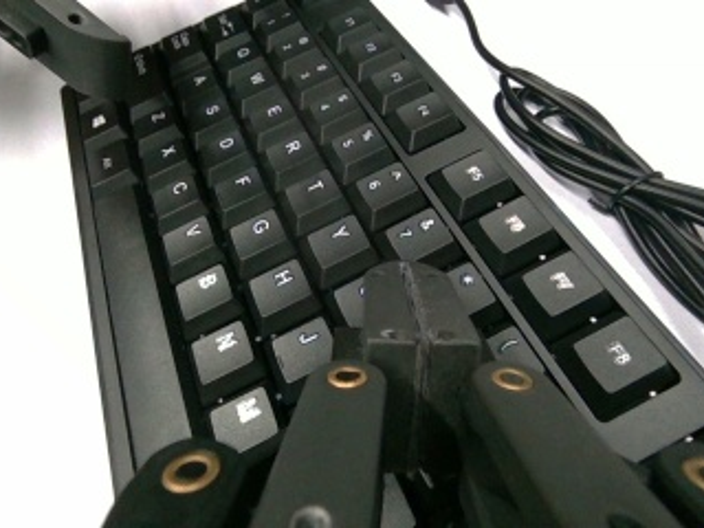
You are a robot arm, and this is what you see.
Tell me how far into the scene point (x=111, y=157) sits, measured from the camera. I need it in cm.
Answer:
About 16.6 centimeters.
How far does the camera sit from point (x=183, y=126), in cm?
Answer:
Point (x=183, y=126) sits about 17.1 centimeters away.
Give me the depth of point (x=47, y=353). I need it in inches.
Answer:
It's 5.9 inches away.
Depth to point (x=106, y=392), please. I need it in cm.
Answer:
Its depth is about 12.4 centimeters.
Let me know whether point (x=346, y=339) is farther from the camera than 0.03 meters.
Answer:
Yes.
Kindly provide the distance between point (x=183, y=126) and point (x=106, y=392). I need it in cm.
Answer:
About 9.5 centimeters.
